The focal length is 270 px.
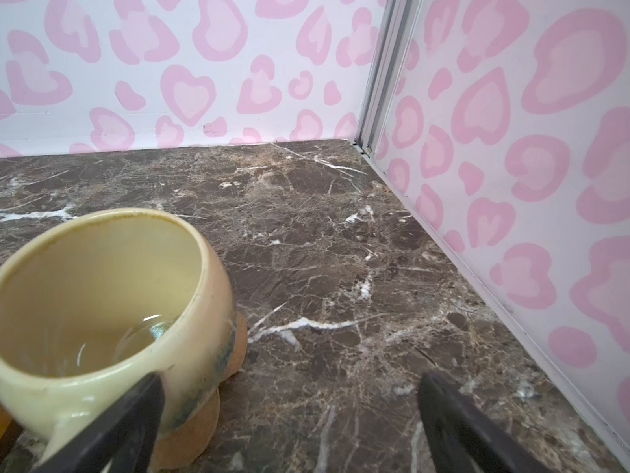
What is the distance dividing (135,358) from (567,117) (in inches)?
13.80

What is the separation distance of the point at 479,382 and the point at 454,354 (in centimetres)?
2.1

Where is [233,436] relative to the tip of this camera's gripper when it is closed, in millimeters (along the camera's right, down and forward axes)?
(-38, 60, 59)

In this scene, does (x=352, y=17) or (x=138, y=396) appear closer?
(x=138, y=396)

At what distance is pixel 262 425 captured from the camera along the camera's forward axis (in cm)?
15.9

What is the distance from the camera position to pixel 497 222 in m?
0.32

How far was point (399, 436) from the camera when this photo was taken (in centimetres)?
17.0

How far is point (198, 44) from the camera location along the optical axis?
33.4 centimetres

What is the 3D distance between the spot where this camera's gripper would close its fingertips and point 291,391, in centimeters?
9.3

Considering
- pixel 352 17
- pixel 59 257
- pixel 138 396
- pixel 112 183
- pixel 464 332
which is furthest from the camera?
pixel 352 17

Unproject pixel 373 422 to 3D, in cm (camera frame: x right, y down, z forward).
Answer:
(3.6, 11.0, 17.3)

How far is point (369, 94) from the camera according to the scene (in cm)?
44.9

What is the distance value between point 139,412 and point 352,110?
483mm

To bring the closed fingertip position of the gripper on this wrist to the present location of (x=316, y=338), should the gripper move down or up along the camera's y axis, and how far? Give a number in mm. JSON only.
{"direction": "down", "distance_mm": 22}

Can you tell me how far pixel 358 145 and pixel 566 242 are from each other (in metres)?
0.31

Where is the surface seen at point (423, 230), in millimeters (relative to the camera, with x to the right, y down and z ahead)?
(120, -6, 313)

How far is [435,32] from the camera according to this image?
1.176ft

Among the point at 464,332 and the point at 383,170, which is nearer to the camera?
the point at 464,332

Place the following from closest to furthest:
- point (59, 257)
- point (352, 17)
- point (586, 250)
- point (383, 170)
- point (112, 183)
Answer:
1. point (59, 257)
2. point (586, 250)
3. point (112, 183)
4. point (352, 17)
5. point (383, 170)

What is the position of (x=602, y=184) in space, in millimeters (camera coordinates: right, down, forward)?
(229, -39, 239)

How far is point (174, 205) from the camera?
281 millimetres

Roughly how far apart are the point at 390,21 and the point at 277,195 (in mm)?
288

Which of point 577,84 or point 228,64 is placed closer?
point 577,84

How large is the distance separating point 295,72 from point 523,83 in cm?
27.5

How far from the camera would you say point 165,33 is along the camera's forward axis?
31.5 centimetres

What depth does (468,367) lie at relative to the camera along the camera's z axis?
0.21 metres

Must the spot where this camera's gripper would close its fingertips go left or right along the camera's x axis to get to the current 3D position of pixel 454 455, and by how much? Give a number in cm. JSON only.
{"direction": "right", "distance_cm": 5.1}
